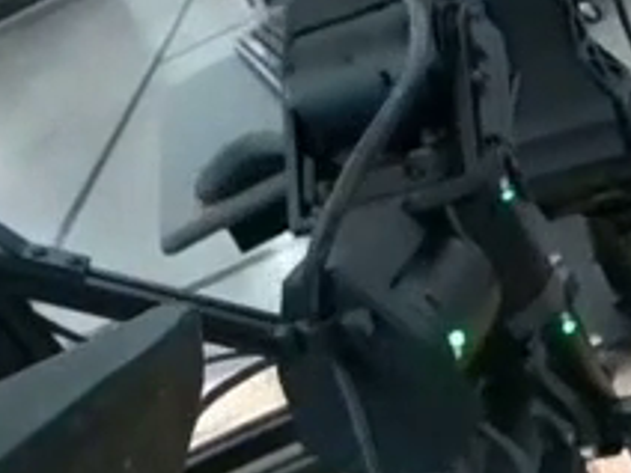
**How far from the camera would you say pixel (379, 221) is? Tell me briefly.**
I'd estimate 31.8 cm.

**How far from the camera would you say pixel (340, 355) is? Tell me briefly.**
The depth is 29.9 cm.

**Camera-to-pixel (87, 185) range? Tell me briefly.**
Roughly 405.8 cm from the viewpoint.

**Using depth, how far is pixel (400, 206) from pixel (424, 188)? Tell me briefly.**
Best guess: 1.0 cm.

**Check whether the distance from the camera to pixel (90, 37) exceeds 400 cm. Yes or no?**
yes

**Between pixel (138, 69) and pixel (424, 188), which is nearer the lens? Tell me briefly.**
Pixel (424, 188) is in front.

